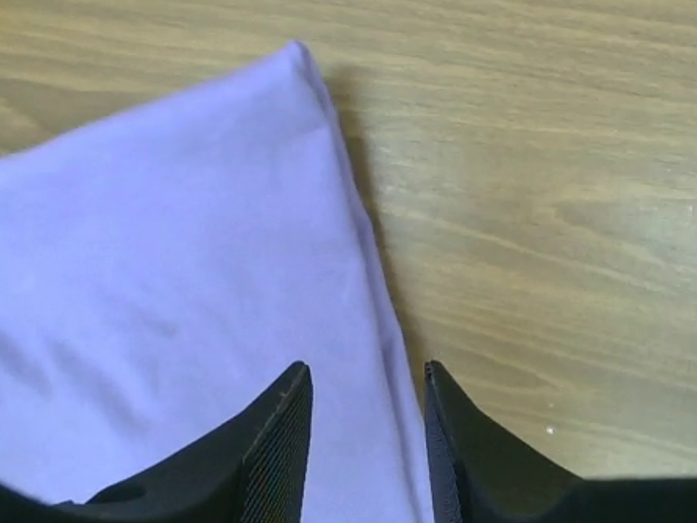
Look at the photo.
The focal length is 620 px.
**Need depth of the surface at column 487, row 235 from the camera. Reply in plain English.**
The depth of the surface at column 487, row 235 is 25.4 cm.

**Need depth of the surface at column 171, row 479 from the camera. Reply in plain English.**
The depth of the surface at column 171, row 479 is 8.0 cm.

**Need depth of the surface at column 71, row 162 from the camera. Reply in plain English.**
The depth of the surface at column 71, row 162 is 27.0 cm.

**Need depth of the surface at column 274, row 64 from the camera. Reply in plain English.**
The depth of the surface at column 274, row 64 is 23.8 cm.

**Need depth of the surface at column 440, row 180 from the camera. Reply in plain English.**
The depth of the surface at column 440, row 180 is 25.8 cm.

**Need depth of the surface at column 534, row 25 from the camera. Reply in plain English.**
The depth of the surface at column 534, row 25 is 24.2 cm.

